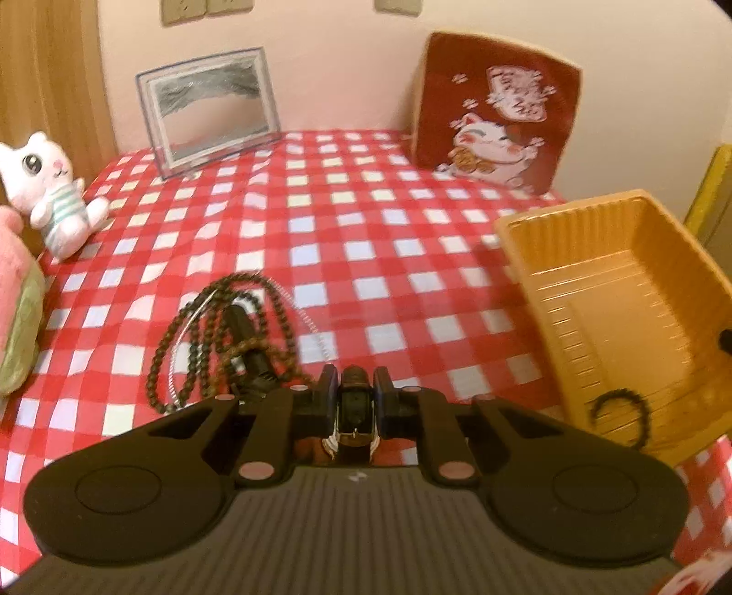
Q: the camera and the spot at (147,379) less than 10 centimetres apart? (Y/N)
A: N
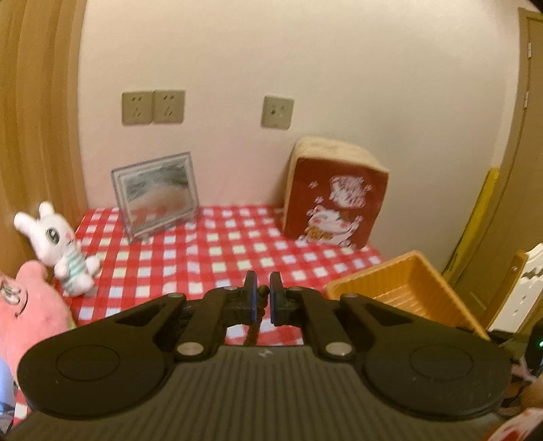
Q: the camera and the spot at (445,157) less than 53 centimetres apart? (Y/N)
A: N
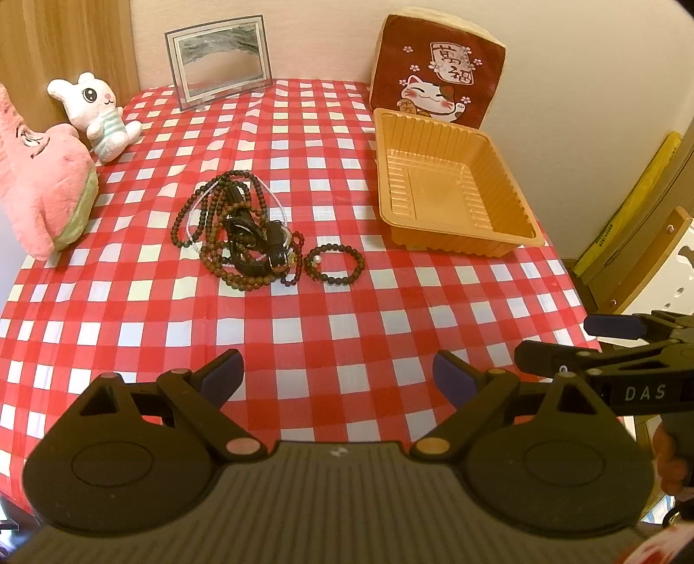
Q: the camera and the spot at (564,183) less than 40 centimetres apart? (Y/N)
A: N
